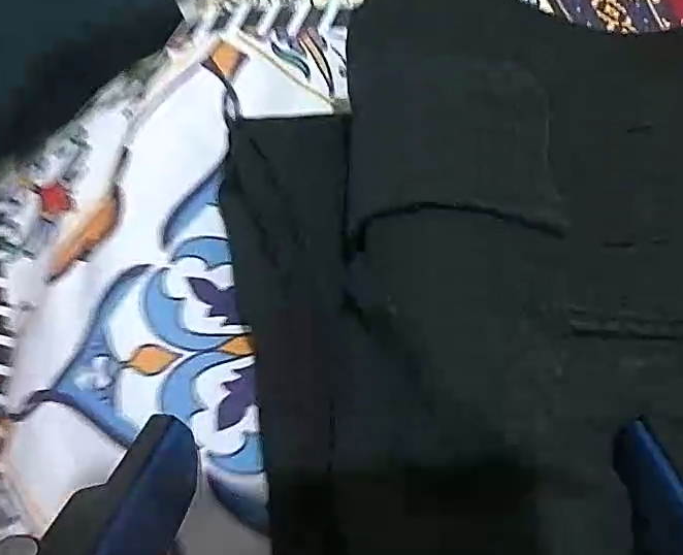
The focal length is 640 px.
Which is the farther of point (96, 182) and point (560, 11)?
point (560, 11)

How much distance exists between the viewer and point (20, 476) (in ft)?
0.458

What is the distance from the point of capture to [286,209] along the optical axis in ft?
0.492

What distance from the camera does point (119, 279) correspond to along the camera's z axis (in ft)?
0.500

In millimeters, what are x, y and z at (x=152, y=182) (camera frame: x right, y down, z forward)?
(-51, -25, 164)

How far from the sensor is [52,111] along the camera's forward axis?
0.206m

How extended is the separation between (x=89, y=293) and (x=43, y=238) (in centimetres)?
4.1

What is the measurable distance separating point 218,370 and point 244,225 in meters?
0.036

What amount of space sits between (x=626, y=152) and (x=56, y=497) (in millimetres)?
170

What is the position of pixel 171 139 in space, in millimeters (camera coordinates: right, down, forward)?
(-48, -38, 171)

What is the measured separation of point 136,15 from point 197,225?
93 millimetres

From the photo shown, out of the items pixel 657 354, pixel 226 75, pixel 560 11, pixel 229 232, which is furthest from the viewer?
pixel 560 11

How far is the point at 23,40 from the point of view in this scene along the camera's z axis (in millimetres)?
205

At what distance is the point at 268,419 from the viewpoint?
0.133 m

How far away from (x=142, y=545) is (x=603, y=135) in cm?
14.7

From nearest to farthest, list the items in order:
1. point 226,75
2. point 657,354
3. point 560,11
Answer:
point 657,354 → point 226,75 → point 560,11

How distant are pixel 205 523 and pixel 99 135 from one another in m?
0.125

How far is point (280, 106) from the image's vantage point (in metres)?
0.185

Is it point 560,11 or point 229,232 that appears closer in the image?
point 229,232

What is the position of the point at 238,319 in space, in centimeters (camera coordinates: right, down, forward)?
(-2.4, 1.0, 14.7)

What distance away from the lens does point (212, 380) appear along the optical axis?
0.140 meters

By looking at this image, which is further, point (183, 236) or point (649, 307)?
point (183, 236)

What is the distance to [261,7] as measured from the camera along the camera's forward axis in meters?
0.194
